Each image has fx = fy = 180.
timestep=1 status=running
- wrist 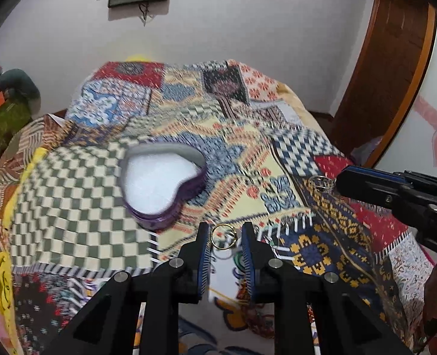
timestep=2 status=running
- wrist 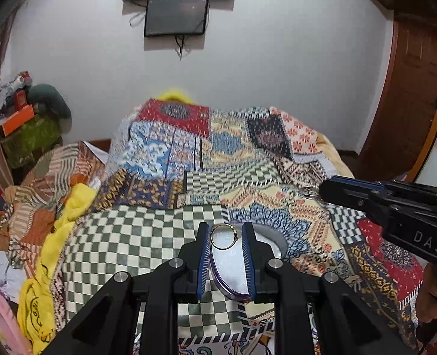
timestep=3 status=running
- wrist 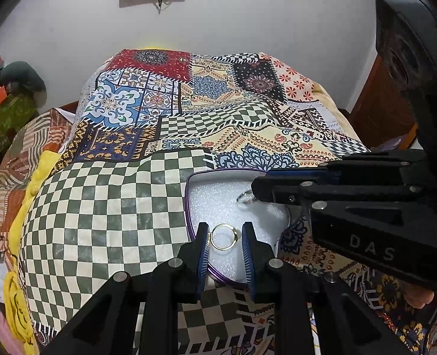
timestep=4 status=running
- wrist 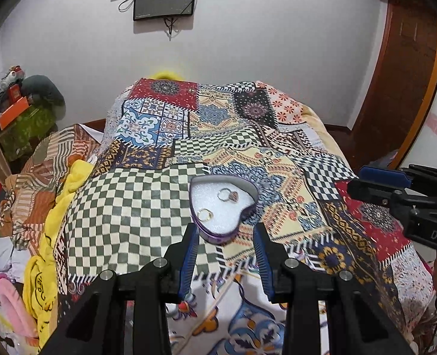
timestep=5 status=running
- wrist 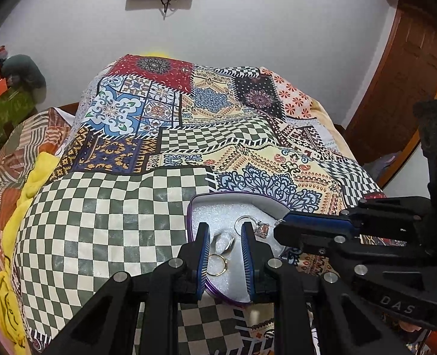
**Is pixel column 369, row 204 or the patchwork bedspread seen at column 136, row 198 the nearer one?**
pixel column 369, row 204

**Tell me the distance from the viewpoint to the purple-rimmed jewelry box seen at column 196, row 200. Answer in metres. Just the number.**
0.160

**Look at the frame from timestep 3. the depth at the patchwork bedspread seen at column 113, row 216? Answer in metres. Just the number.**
0.144

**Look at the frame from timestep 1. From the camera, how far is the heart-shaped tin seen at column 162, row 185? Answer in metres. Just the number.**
0.185

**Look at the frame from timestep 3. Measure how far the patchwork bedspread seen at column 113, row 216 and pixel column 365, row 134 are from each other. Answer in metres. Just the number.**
2.162

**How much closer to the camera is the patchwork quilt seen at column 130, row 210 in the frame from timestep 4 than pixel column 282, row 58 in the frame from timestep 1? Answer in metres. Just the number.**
1.032

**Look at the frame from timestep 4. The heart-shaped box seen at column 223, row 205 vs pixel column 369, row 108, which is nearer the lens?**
heart-shaped box seen at column 223, row 205

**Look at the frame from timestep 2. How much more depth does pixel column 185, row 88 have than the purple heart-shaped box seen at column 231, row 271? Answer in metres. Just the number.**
1.008

